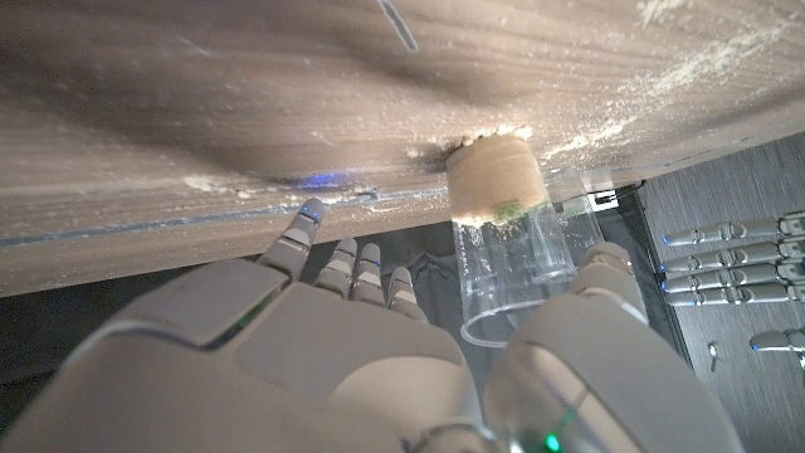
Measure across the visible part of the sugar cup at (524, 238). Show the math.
Physical span ≈ 6.8 cm
Opposite edges: (456, 245), (563, 235)
Span in the image = sqrt((563 - 456)^2 + (245 - 235)^2) = 107 px
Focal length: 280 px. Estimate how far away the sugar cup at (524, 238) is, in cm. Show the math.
Depth = focal length * physical span / span in the image = 280 * 6.8 / 107 = 17.8 cm
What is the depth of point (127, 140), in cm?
11.0
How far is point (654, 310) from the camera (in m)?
0.852
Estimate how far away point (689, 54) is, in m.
0.147
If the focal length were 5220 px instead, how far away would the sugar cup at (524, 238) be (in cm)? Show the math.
Depth = focal length * physical span / span in the image = 5220 * 6.8 / 107 = 331.7 cm
